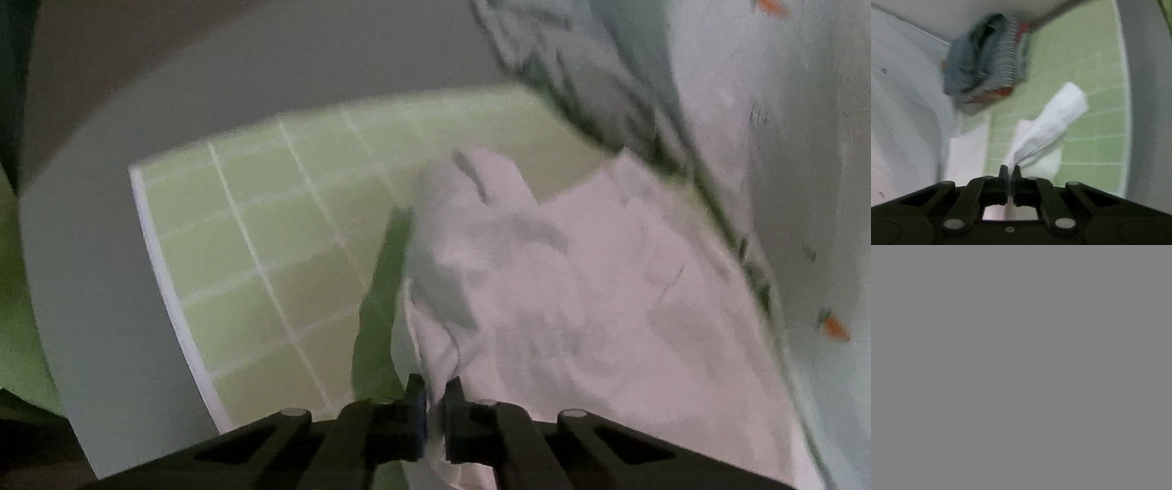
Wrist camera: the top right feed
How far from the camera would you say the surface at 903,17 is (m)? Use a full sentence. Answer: Relative to the camera, the surface at 903,17 sits at a depth of 0.664 m.
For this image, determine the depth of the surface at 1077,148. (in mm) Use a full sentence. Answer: The distance from the camera to the surface at 1077,148 is 283 mm.
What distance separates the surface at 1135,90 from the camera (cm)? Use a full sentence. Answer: The camera sees the surface at 1135,90 at a depth of 22.9 cm.
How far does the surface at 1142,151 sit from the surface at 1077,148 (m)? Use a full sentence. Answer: The estimated distance from the surface at 1142,151 to the surface at 1077,148 is 0.105 m.
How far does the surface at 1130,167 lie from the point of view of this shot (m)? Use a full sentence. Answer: The surface at 1130,167 has a depth from the camera of 0.204 m.
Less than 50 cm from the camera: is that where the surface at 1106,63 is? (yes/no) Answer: Yes
